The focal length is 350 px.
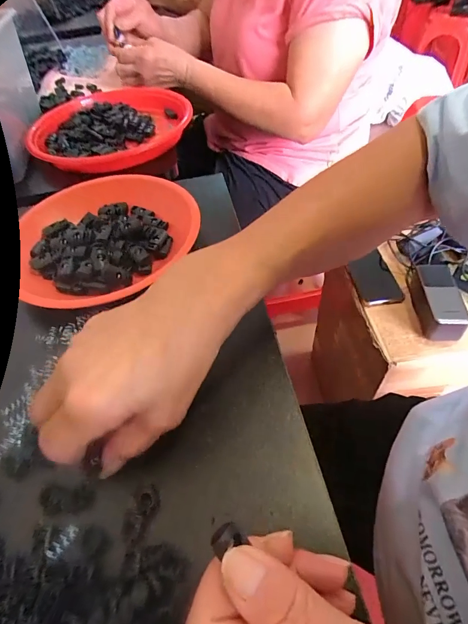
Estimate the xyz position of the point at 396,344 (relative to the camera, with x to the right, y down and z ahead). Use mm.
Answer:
(262, 52, 561)

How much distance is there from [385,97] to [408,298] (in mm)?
1848

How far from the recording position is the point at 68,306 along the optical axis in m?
0.291

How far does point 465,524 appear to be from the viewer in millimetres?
215

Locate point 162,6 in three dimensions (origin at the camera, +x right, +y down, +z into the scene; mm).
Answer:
(-230, -984, 1126)

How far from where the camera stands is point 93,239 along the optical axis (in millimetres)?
337

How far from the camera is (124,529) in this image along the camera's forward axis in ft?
0.666

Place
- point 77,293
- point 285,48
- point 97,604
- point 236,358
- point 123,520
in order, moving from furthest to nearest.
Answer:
point 285,48
point 77,293
point 236,358
point 123,520
point 97,604

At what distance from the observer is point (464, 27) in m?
1.909

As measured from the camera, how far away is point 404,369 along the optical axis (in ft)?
1.798

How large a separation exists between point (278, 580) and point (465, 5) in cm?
294.9

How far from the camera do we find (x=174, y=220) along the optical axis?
37.3 cm

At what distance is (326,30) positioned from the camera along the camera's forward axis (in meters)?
0.559

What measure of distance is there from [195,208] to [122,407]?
0.231m

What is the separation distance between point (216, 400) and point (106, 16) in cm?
73.4

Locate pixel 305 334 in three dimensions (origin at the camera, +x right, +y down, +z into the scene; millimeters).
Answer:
(222, 70, 1078)

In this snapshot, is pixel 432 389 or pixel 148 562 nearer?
pixel 148 562

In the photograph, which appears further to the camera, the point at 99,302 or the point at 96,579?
the point at 99,302

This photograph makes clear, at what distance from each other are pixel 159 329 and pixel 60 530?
0.137 meters

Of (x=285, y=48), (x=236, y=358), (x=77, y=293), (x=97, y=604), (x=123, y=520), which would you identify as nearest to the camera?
(x=97, y=604)

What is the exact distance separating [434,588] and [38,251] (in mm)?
426

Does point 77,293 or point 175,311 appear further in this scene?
point 77,293

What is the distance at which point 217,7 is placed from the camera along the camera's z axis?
703mm
